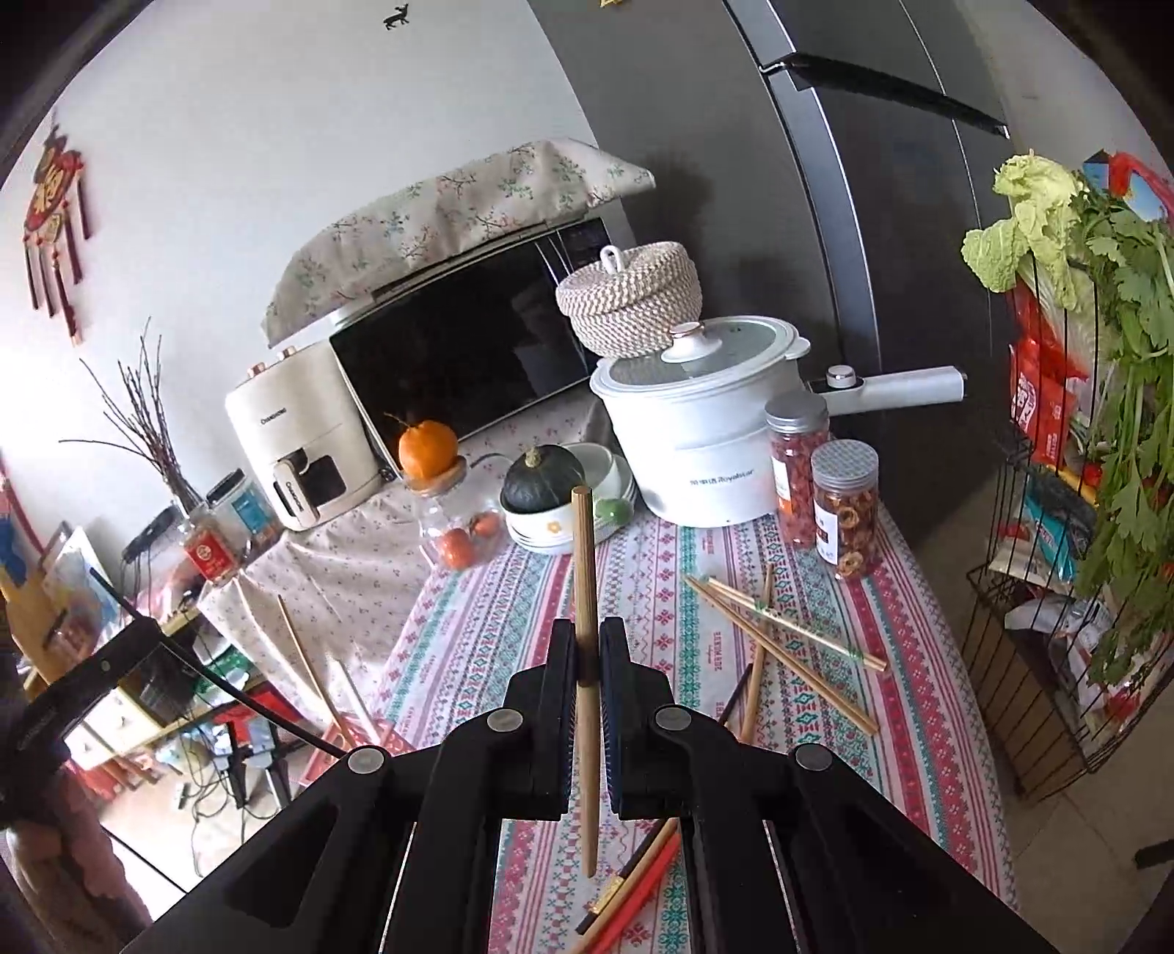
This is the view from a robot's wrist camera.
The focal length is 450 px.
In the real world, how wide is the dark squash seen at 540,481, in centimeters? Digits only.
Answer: 9.9
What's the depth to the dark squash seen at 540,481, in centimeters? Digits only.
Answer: 52.2
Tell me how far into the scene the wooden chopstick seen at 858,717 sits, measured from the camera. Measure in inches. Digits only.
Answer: 10.3
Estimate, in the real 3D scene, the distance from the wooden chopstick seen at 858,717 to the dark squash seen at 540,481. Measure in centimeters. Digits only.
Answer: 40.6
